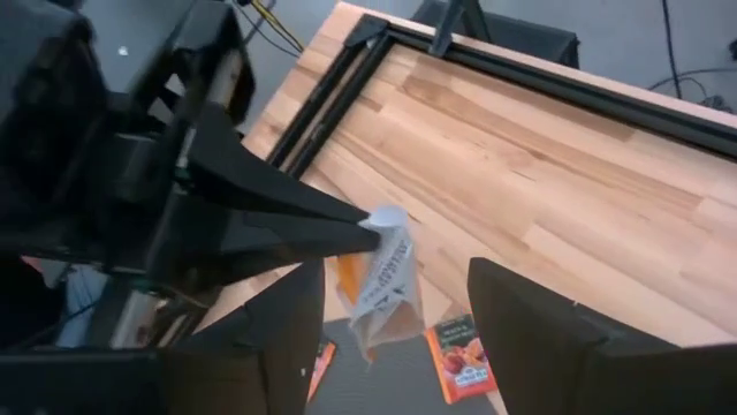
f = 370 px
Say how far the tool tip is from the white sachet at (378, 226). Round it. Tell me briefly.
About 4 cm from the white sachet at (378, 226).
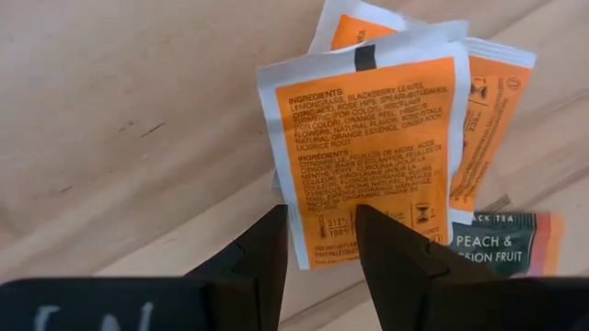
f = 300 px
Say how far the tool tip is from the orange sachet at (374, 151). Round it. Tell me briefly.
About 3 cm from the orange sachet at (374, 151).
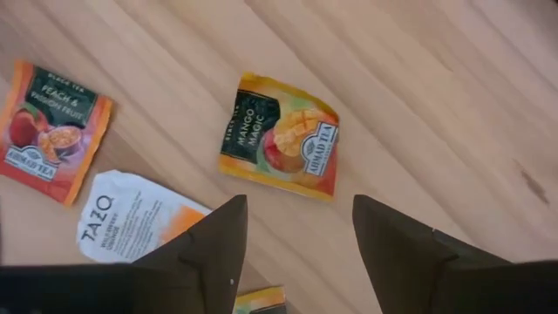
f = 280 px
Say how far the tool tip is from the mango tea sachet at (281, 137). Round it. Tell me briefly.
About 6 cm from the mango tea sachet at (281, 137).
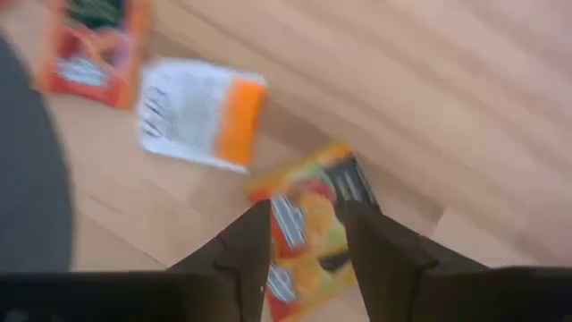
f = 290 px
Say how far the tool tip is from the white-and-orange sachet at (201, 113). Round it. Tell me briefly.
About 12 cm from the white-and-orange sachet at (201, 113).
